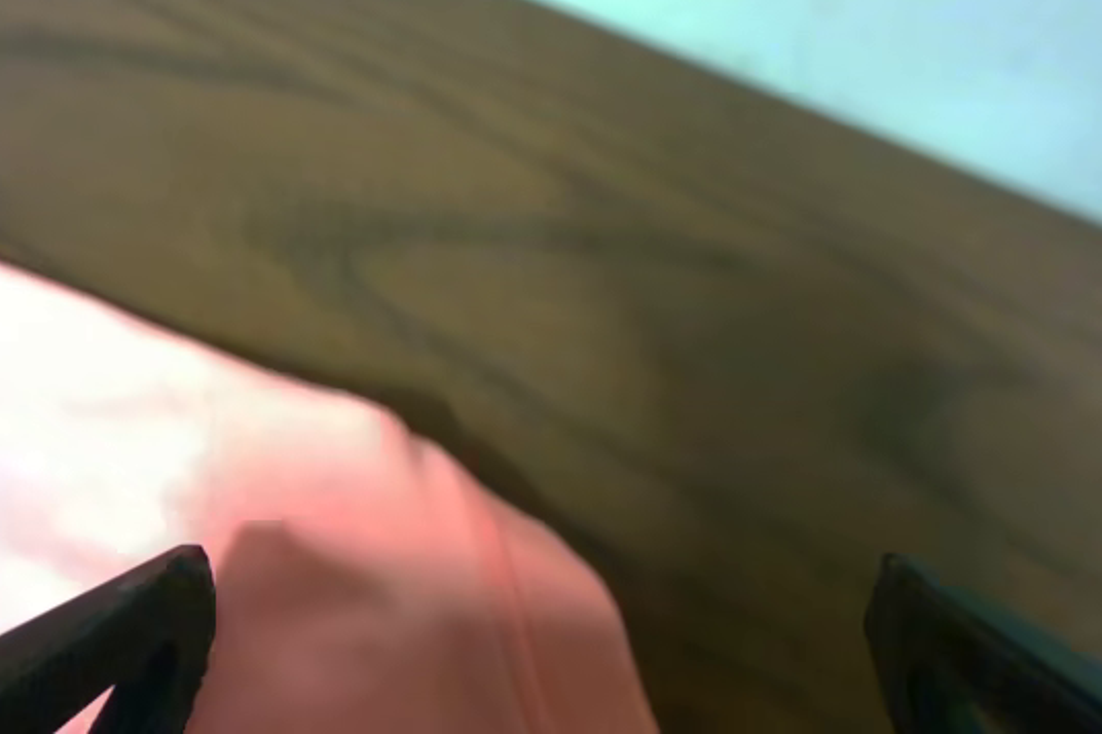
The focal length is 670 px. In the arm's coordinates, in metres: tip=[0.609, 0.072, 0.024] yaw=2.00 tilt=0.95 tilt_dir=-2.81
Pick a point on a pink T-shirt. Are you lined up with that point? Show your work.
Pink T-shirt: at (95, 445)
Spot straight below the gripper: (518, 629)
Gap right in the picture ≈ -0.077 m
Gap up in the picture ≈ 0.028 m
Picture right, in the arm's axes = (cos(yaw), sin(yaw)) = (cos(2.00), sin(2.00)) = (-0.416, 0.909)
Picture up, in the arm's axes = (-sin(yaw), cos(yaw)) = (-0.909, -0.416)
Move = gap right × picture right + gap up × picture up = -0.077 × (-0.416, 0.909) + 0.028 × (-0.909, -0.416) = (0.007, -0.082) m
Goal = tip + move = (0.609, 0.072) + (0.007, -0.082) = (0.616, -0.010) m
Length of the move = √(0.007² + (-0.082)²) = 0.082 m
Lined up (within 0.02 m)? 0.082 ≥ 0.02, so no
